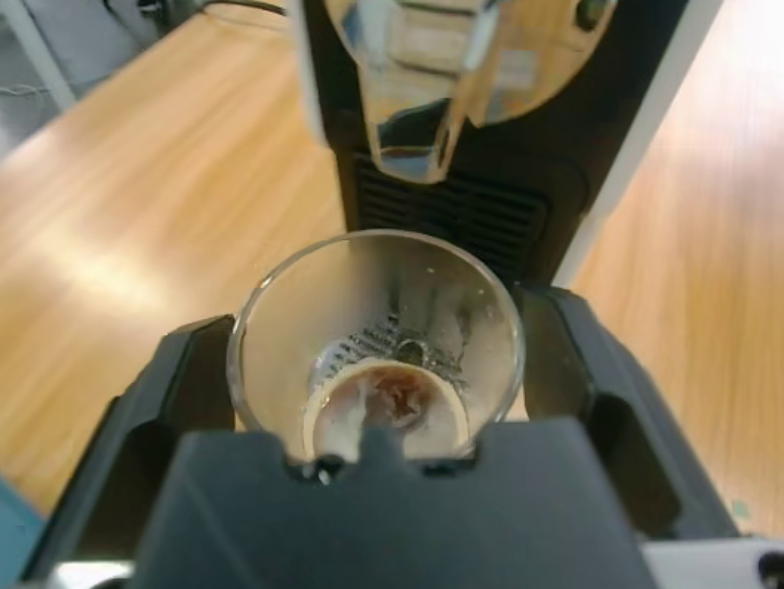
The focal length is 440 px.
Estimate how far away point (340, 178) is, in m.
0.16
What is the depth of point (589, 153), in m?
0.12
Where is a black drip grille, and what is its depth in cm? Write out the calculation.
Pixel: (494, 221)
Endpoints: (358, 199), (534, 241)
Size in pixels = √((534 - 358)² + (241 - 199)²) = 181 px
Physical size ≈ 6.5 cm
Distance = focal length · physical size / size in pixels = 440 · 6.5 / 181 = 15.8 cm
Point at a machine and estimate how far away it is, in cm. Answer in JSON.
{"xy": [491, 97], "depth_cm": 10.6}
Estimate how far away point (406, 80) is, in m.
0.09
